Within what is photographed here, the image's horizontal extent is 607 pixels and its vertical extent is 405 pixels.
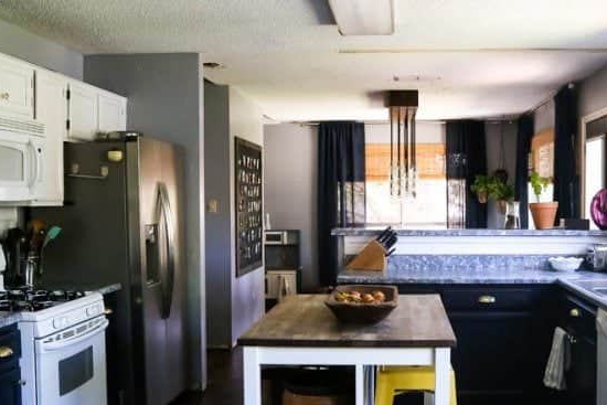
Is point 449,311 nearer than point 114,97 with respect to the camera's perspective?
Yes

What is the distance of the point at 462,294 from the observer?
11.7 feet

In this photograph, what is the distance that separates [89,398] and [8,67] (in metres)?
1.72

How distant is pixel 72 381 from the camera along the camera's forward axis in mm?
3022

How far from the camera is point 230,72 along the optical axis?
5.09 m

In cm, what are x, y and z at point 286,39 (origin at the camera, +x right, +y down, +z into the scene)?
(-10, -106, 401)

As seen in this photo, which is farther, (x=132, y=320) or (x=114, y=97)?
(x=114, y=97)

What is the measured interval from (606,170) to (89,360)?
3.68 meters

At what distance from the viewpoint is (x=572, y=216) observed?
17.2 feet

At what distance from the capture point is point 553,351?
3257 millimetres

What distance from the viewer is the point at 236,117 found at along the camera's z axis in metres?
5.80

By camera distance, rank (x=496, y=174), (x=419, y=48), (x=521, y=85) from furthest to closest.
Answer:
(x=496, y=174), (x=521, y=85), (x=419, y=48)

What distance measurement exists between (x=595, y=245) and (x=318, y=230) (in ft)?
15.2

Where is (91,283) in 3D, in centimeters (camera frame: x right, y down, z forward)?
(-122, 47, 365)

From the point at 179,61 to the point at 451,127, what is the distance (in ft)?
15.3

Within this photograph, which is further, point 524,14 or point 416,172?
point 416,172

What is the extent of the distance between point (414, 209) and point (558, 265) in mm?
4340

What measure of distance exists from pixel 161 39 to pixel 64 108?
78 centimetres

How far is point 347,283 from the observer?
3.72 m

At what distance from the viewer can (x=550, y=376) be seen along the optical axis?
10.6ft

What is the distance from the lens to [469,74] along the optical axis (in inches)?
199

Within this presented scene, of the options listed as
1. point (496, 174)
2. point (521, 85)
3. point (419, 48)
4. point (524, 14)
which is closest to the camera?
point (524, 14)

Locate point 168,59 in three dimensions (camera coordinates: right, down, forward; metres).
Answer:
(-0.93, -1.00, 4.43)
